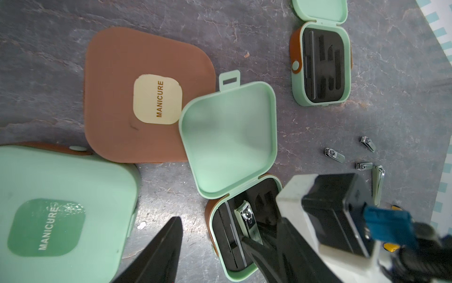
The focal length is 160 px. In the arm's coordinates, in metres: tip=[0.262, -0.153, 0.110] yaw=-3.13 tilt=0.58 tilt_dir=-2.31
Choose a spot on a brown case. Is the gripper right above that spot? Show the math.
Brown case: pixel (147, 60)
Spot straight below the gripper: (195, 182)
Error right in the image ≈ -0.045 m
Error up in the image ≈ 0.111 m
Image right, in the arm's axes = (cos(yaw), sin(yaw)) = (cos(-3.13), sin(-3.13)) = (-1.000, -0.012)
Image up, in the arm's axes = (-sin(yaw), cos(yaw)) = (0.012, -1.000)
Move = error right × image right + error up × image up = -0.045 × (-1.000, -0.012) + 0.111 × (0.012, -1.000) = (0.046, -0.110) m
New position = tip + move = (0.262, -0.153) + (0.046, -0.110) = (0.308, -0.263) m
Length of the move = √(0.046² + (-0.110)²) = 0.119 m
Lined up (within 0.02 m)? 0.119 ≥ 0.02, so no
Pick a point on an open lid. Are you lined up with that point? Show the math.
Open lid: pixel (227, 137)
Spot straight below the gripper: (195, 182)
Error right in the image ≈ 0.038 m
Error up in the image ≈ 0.047 m
Image right, in the arm's axes = (cos(yaw), sin(yaw)) = (cos(-3.13), sin(-3.13)) = (-1.000, -0.012)
Image up, in the arm's axes = (-sin(yaw), cos(yaw)) = (0.012, -1.000)
Move = error right × image right + error up × image up = 0.038 × (-1.000, -0.012) + 0.047 × (0.012, -1.000) = (-0.037, -0.047) m
New position = tip + move = (0.262, -0.153) + (-0.037, -0.047) = (0.225, -0.200) m
Length of the move = √((-0.037)² + (-0.047)²) = 0.060 m
Lined up (within 0.02 m)? 0.060 ≥ 0.02, so no
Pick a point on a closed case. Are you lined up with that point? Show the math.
Closed case: pixel (61, 196)
Spot straight below the gripper: (195, 182)
Error right in the image ≈ -0.105 m
Error up in the image ≈ 0.008 m (as if seen from straight overhead; perspective puts the point's pixel below the landing spot)
Image right, in the arm's axes = (cos(yaw), sin(yaw)) = (cos(-3.13), sin(-3.13)) = (-1.000, -0.012)
Image up, in the arm's axes = (-sin(yaw), cos(yaw)) = (0.012, -1.000)
Move = error right × image right + error up × image up = -0.105 × (-1.000, -0.012) + 0.008 × (0.012, -1.000) = (0.105, -0.007) m
New position = tip + move = (0.262, -0.153) + (0.105, -0.007) = (0.367, -0.160) m
Length of the move = √(0.105² + (-0.007)²) = 0.105 m
Lined up (within 0.02 m)? 0.105 ≥ 0.02, so no
